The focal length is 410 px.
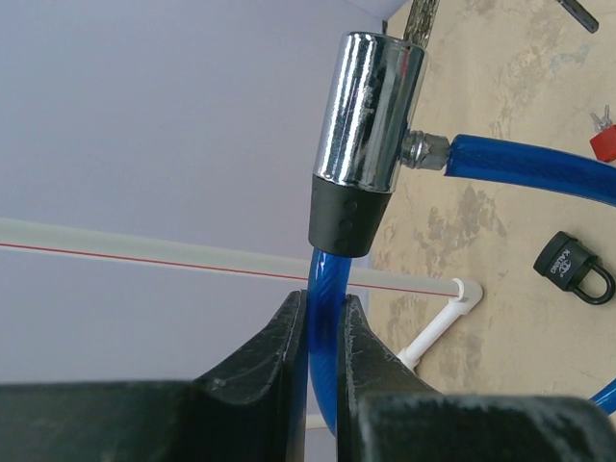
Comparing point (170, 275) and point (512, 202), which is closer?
point (512, 202)

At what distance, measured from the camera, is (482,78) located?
0.649 metres

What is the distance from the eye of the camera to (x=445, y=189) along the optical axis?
0.687 metres

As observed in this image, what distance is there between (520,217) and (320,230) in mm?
507

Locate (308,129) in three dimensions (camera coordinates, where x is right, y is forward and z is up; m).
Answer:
(0.003, 0.872, 0.212)

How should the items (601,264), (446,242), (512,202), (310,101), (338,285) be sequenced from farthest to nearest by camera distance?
(310,101) → (446,242) → (512,202) → (601,264) → (338,285)

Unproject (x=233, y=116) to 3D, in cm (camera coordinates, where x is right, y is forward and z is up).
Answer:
(-14.0, 80.5, 21.7)

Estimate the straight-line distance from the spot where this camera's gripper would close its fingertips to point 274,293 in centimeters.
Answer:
65.3

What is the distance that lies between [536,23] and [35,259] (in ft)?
2.644

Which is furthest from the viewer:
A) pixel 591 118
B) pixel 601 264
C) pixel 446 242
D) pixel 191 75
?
pixel 191 75

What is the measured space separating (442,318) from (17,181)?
2.141 feet

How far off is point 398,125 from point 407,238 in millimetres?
673

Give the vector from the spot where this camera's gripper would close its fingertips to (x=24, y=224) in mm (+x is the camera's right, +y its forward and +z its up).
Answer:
(-240, 216, 31)

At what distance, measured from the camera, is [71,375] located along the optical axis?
640 millimetres

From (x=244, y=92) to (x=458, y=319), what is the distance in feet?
1.884

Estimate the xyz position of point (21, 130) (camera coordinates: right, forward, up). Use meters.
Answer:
(-0.421, 0.651, 0.148)

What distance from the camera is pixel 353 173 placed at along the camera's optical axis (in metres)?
0.109

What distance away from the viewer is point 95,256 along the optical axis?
1.254 feet

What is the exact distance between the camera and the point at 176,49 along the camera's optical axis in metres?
0.775

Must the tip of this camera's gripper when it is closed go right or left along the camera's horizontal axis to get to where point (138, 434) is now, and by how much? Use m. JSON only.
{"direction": "left", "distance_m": 0.019}

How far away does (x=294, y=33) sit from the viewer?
0.889 metres

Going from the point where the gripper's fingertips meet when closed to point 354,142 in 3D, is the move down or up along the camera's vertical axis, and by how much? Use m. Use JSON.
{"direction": "up", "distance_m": 0.048}

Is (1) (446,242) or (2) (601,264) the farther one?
(1) (446,242)

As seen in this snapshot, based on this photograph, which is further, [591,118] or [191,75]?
[191,75]

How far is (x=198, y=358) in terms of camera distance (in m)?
0.718

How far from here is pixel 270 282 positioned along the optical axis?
79.2 cm

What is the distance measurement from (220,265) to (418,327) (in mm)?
403
